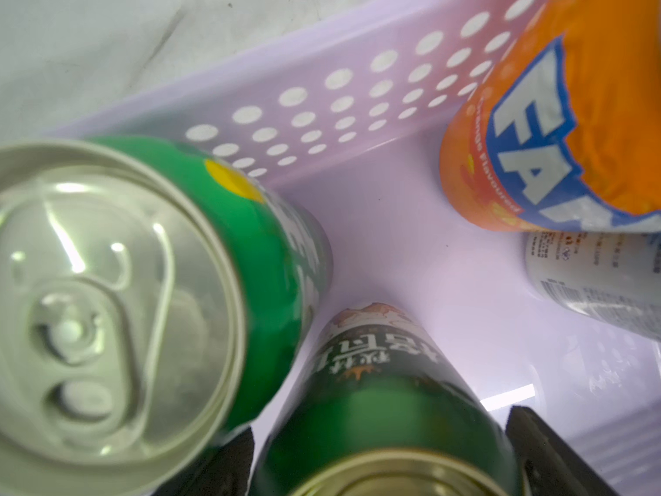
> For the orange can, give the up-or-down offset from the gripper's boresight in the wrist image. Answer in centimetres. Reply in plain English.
Jog 8.3 cm up.
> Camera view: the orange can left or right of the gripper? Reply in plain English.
Should be right.
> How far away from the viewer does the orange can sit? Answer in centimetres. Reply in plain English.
It's about 5.5 cm away.
